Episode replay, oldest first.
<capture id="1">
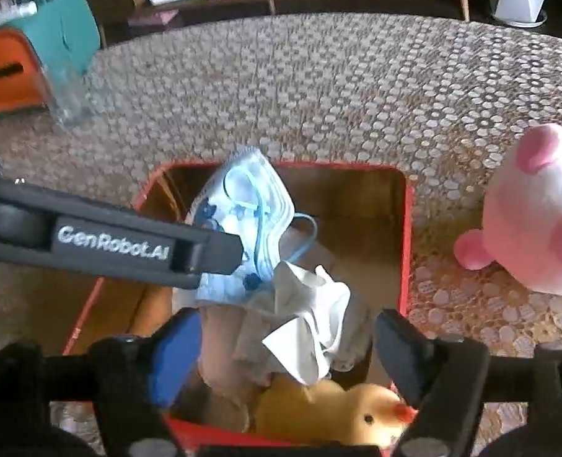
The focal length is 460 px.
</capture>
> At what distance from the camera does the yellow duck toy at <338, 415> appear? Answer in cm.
The camera is 18.2 centimetres from the yellow duck toy at <338, 415>.
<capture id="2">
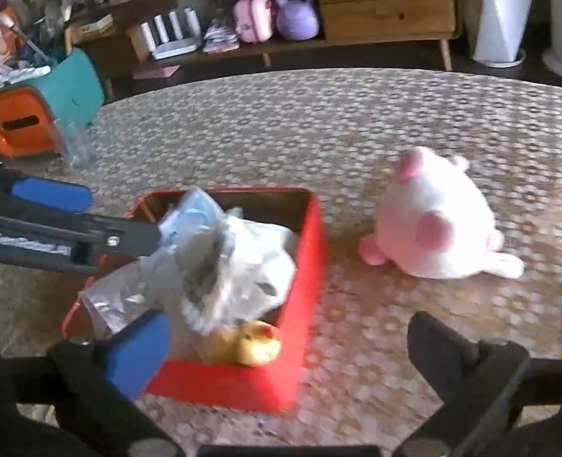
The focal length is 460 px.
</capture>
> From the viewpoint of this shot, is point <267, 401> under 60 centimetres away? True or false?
true
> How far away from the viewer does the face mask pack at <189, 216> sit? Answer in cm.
It's 41.1 centimetres away.
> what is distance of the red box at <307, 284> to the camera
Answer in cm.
Roughly 36.4 centimetres from the viewpoint.
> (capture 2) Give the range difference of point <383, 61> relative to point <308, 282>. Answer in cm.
By about 138.1 centimetres.
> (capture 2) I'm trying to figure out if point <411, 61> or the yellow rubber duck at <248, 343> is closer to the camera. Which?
The yellow rubber duck at <248, 343> is closest.
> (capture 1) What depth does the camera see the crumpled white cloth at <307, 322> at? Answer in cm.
Maybe 21.2 centimetres.
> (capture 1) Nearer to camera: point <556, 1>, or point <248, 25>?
Point <248, 25>, I think.
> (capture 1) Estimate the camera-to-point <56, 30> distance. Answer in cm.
Close to 51.9 centimetres.
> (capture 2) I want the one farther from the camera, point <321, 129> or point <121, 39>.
Point <121, 39> is further away.
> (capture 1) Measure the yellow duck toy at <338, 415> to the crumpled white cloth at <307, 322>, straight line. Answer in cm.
Around 4.7 centimetres.
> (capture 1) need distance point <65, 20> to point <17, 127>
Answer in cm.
Best guess: 16.7 centimetres.
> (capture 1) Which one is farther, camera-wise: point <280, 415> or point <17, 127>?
I think point <17, 127>.
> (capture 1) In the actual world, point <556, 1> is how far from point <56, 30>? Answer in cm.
~180.1 centimetres
